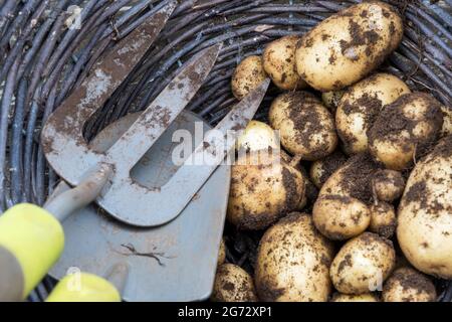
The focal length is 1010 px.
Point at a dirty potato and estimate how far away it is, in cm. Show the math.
Position in the image: (293, 262)
Opposite edges: (290, 301), (296, 212)
Span in pixels = sqrt((296 - 290)**2 + (301 - 212)**2) = 89 px
Physical span ~ 6.0 cm
Distance = focal length * physical span / span in pixels = 1010 * 6.0 / 89 = 68.1 cm
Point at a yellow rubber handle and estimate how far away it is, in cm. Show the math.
Position in the image: (83, 289)
Opposite edges: (53, 289), (119, 292)
Span in pixels = sqrt((119 - 53)**2 + (292 - 289)**2) = 66 px
Physical span ~ 3.8 cm
Distance = focal length * physical span / span in pixels = 1010 * 3.8 / 66 = 58.2 cm
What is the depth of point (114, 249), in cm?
69.9
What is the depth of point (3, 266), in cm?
55.8
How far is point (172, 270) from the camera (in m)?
0.690
